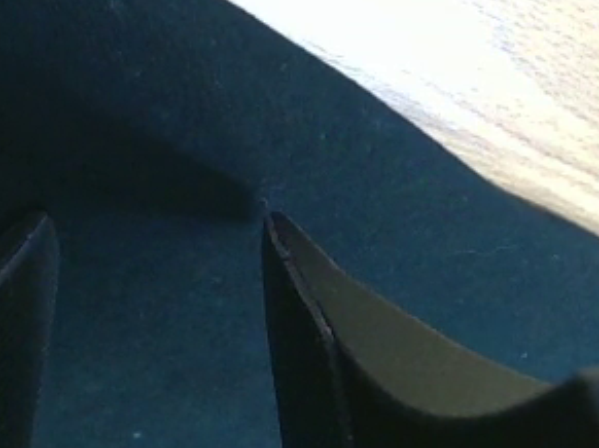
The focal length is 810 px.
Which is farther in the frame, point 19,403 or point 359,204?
point 359,204

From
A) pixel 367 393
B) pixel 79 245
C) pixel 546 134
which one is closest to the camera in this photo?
pixel 367 393

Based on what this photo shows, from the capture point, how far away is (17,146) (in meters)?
0.136

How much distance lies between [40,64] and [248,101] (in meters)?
0.041

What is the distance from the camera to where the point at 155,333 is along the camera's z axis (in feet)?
0.557

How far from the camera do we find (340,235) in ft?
0.588

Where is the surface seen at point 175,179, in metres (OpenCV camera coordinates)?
(-0.024, -0.008, 0.153)

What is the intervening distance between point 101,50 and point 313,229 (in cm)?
6.3

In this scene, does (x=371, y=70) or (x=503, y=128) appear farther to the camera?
(x=503, y=128)

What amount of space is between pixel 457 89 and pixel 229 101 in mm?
55

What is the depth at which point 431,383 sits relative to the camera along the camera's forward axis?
0.259 feet

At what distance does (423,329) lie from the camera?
0.097 metres

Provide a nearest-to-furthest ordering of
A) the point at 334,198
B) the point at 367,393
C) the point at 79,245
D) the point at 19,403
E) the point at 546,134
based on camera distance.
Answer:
the point at 367,393 → the point at 19,403 → the point at 79,245 → the point at 334,198 → the point at 546,134

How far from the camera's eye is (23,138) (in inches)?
5.35

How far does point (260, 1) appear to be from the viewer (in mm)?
146

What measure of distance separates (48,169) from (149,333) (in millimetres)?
45

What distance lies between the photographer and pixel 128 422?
17.8cm

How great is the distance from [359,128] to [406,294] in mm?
49

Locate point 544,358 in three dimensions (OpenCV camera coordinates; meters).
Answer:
(0.065, 0.035, 0.232)

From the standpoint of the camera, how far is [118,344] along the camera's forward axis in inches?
6.59

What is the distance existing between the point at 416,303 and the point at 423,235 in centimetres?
2.0

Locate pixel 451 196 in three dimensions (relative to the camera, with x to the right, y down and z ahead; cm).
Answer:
(3.4, -0.7, 18.9)
